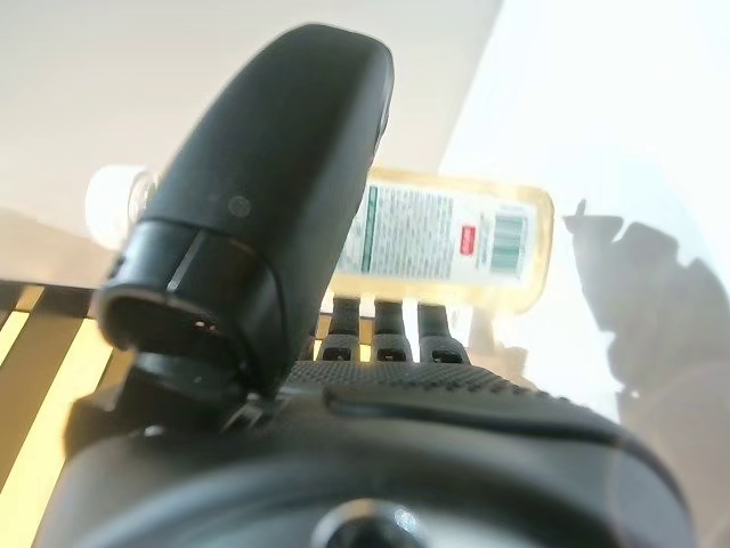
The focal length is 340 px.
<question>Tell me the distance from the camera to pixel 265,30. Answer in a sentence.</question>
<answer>It's 0.255 metres away.</answer>
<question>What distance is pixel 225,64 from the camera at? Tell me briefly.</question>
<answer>0.278 metres, roughly.</answer>
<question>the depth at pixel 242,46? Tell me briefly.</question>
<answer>0.266 metres or so.</answer>
